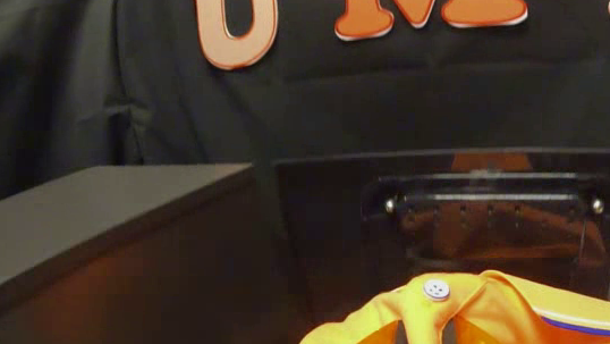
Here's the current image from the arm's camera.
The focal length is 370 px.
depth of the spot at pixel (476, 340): 109 mm
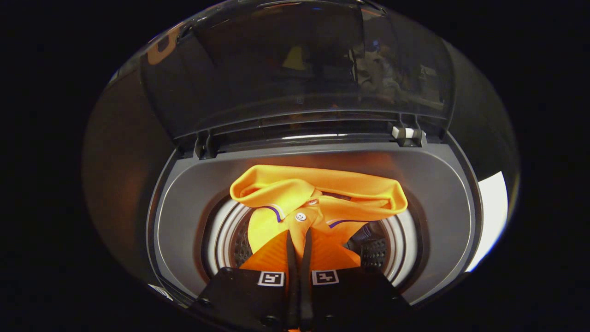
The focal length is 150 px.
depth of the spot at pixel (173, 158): 157 mm
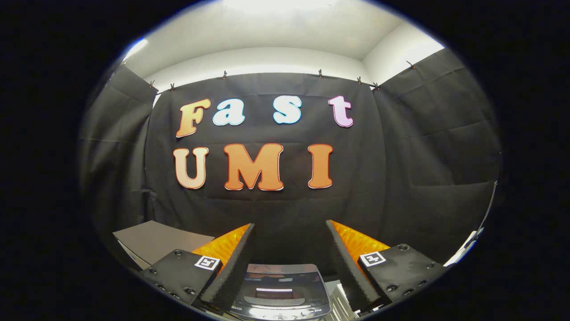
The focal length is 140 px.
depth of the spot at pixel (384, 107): 937 mm
